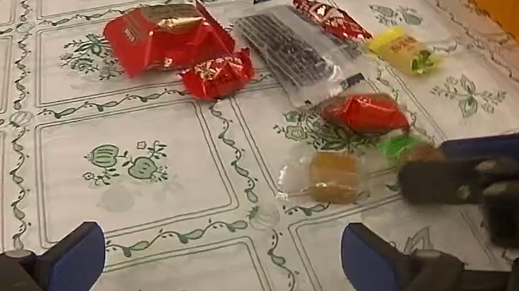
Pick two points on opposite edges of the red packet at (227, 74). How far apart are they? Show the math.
Physical size ≈ 3.7 cm
Endpoints: (186, 88), (252, 66)
Apparent size = √((252 - 186)² + (88 - 66)²) = 70 px
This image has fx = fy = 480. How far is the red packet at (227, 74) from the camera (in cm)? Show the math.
Distance = focal length · physical size / apparent size = 480 · 3.7 / 70 = 25.4 cm
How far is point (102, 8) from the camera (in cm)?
31.2
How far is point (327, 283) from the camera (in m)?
0.18
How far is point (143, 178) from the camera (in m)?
0.21
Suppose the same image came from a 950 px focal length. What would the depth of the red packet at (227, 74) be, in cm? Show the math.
Distance = focal length · physical size / apparent size = 950 · 3.7 / 70 = 50.2 cm
